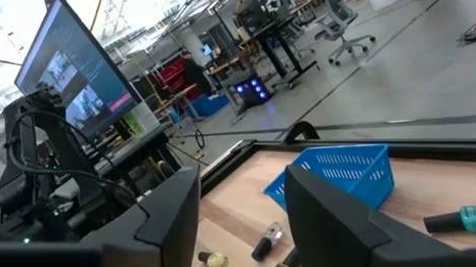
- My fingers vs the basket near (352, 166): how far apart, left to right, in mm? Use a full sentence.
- Laterally, the basket near (352, 166) lies away from the gripper tips by 192 mm right.
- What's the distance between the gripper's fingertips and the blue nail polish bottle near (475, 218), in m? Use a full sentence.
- The blue nail polish bottle near (475, 218) sits 0.313 m from the gripper's fingertips.
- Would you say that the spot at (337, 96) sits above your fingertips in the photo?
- Yes.
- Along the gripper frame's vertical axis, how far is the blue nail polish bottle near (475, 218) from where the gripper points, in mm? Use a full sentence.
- The up/down move of the end effector in its own frame that lines it up with the blue nail polish bottle near (475, 218) is 136 mm down.
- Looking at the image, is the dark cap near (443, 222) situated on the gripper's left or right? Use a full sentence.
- With respect to the fingers, the dark cap near (443, 222) is located on the right.
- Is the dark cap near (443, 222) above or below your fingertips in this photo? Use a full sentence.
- In the photo, the dark cap near (443, 222) is below the fingertips.
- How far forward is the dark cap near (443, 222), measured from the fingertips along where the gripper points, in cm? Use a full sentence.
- The gripper's remaining advance to be level with the dark cap near (443, 222) is 17.4 cm.
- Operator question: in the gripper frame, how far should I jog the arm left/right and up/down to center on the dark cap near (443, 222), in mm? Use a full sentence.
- The alignment correction needed for the dark cap near (443, 222) in the tool frame is 218 mm right and 152 mm down.
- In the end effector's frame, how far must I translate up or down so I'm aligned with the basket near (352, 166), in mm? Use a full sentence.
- For the arm to point straight at the basket near (352, 166), its up/down shift in the tool frame is 173 mm down.
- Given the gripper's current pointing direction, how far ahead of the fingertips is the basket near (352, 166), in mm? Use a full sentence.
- Measured along the approach axis, the fingertips are short of the basket near (352, 166) by 330 mm.
